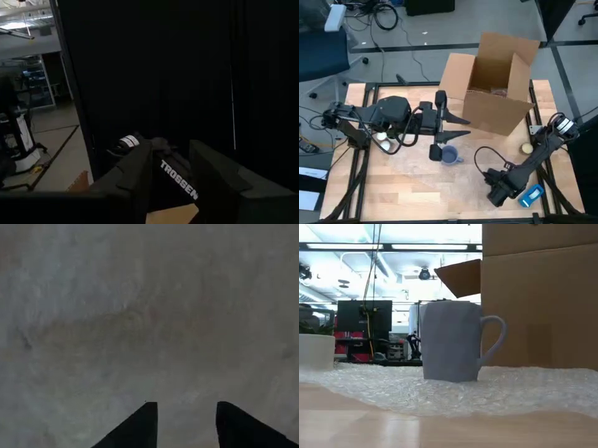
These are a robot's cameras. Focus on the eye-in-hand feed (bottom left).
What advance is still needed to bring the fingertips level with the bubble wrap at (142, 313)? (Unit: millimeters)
34mm
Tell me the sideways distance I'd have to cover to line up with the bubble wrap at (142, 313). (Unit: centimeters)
2cm left
